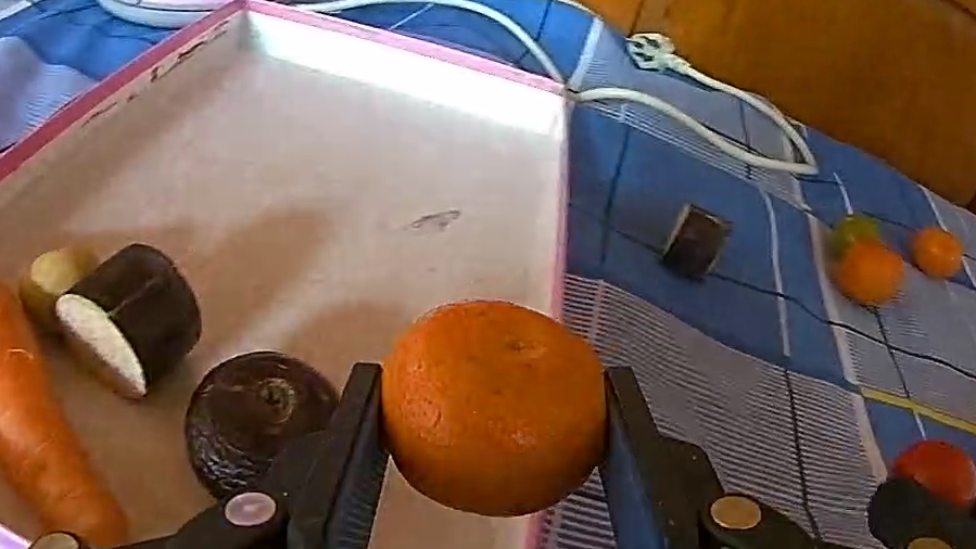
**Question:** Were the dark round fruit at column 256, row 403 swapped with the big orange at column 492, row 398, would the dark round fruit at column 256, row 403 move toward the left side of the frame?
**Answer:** No.

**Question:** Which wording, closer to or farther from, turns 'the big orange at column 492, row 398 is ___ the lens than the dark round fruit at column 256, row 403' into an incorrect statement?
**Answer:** Farther from.

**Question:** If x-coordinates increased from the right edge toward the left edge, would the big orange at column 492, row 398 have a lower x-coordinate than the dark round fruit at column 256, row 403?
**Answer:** Yes.

